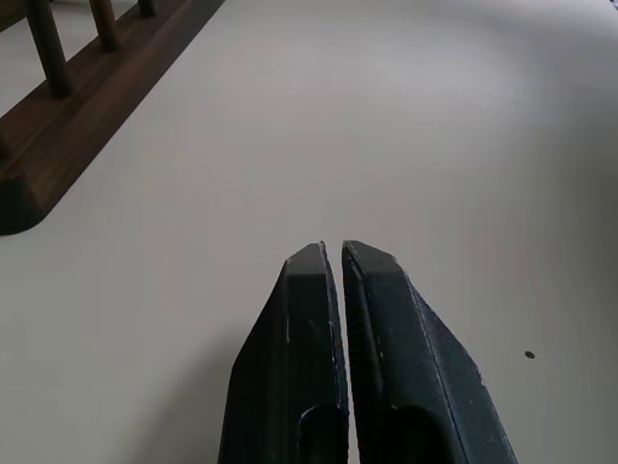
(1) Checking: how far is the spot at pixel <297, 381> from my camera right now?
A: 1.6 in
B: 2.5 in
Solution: B
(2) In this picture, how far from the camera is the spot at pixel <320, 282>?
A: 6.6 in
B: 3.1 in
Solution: B
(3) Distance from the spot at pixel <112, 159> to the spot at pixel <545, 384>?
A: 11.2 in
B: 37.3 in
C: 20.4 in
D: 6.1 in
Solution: D
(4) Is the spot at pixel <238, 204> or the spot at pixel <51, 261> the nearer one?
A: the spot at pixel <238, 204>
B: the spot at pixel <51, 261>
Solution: B
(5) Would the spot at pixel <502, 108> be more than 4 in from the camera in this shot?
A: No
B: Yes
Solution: B
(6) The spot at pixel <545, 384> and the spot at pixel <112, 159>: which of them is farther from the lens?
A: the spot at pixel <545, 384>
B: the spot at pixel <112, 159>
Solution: B
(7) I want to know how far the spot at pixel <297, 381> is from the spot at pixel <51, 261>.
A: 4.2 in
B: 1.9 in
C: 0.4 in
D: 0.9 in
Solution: A
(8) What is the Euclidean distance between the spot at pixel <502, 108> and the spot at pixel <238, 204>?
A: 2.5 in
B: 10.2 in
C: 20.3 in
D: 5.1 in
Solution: D
